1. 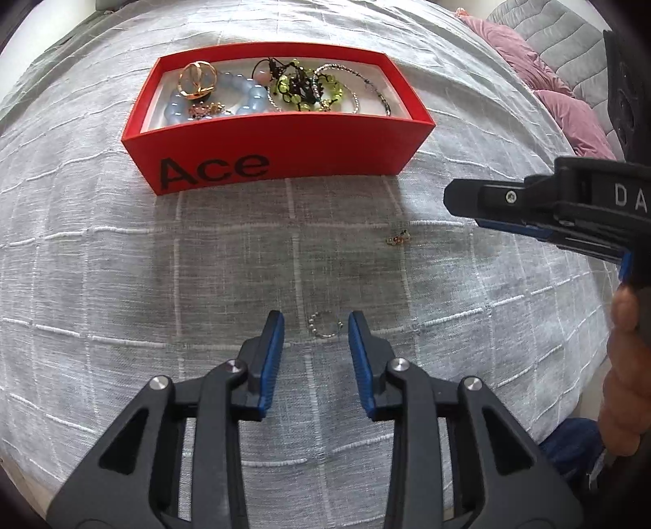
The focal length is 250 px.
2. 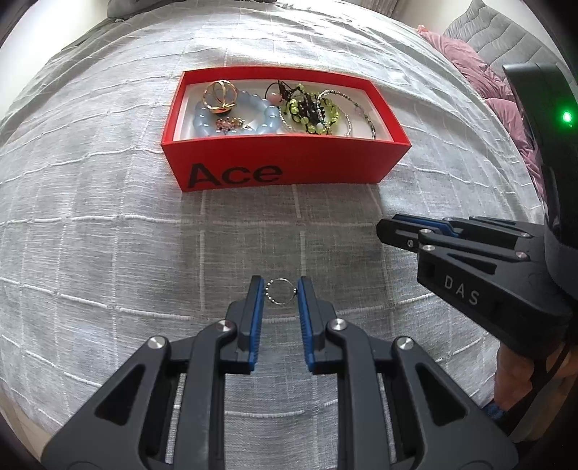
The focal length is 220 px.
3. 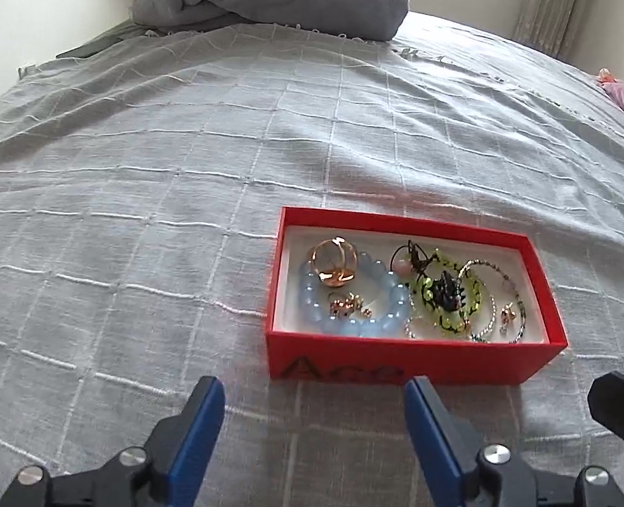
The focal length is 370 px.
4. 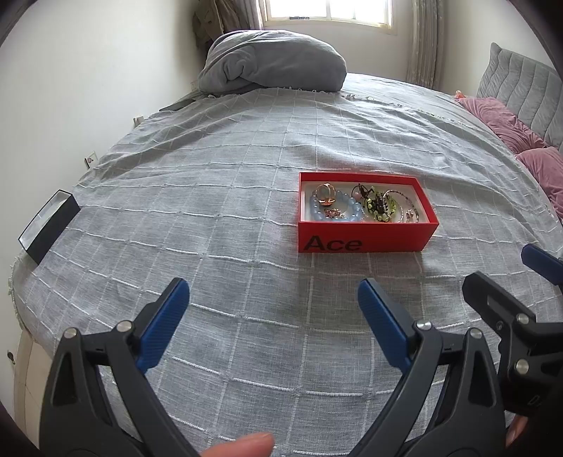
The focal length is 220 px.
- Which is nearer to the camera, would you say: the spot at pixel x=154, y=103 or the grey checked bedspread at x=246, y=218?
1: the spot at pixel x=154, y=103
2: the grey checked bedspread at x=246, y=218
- 2
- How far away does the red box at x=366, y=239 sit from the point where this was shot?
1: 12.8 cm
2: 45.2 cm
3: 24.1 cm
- 3
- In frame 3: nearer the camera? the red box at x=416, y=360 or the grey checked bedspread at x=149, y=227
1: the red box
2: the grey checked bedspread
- 1
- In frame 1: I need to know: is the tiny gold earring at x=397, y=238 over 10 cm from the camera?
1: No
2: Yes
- 2
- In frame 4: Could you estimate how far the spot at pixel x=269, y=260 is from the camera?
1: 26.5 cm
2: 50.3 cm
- 1
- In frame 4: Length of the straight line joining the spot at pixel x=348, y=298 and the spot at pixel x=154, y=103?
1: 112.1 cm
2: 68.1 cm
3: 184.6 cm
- 3
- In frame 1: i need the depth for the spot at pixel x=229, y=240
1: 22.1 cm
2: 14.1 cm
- 2
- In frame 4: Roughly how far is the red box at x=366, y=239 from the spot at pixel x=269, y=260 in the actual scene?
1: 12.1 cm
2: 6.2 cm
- 1
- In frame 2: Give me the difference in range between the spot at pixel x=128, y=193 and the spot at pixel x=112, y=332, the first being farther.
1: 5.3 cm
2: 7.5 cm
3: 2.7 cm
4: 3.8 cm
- 4
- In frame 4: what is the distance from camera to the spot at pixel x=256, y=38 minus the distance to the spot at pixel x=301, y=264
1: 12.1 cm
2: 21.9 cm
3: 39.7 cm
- 3
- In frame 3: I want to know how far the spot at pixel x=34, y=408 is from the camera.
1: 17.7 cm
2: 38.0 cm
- 1
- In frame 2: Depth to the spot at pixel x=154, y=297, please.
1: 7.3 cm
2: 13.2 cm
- 2
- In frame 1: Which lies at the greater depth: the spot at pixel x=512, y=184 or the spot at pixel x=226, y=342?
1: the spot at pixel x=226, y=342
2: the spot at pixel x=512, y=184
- 1
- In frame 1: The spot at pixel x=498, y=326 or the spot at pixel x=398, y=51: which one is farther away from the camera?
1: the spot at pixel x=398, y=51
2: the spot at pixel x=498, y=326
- 1
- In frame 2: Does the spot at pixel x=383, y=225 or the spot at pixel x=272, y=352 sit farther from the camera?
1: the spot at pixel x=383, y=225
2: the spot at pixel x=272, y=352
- 1
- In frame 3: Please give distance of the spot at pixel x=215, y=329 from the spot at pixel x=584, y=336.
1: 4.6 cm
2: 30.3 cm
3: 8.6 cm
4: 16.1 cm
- 2
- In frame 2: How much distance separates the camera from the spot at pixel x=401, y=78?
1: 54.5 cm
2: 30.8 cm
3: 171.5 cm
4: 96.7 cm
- 2
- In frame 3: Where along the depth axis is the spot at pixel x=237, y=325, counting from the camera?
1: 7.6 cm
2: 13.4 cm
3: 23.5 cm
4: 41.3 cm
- 3
